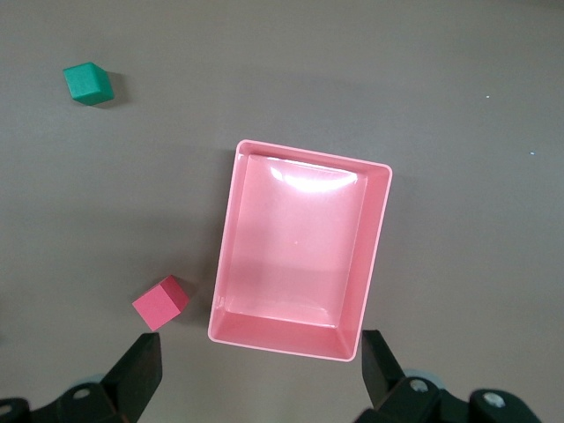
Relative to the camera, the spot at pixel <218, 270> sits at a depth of 21.0 in.
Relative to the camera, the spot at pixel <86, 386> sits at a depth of 4.1 in.
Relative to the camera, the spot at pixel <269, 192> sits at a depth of 24.2 in.
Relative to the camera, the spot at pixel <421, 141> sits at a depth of 24.1 in.
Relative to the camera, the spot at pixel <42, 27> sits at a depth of 22.9 in.
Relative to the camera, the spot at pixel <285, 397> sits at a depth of 26.0 in.
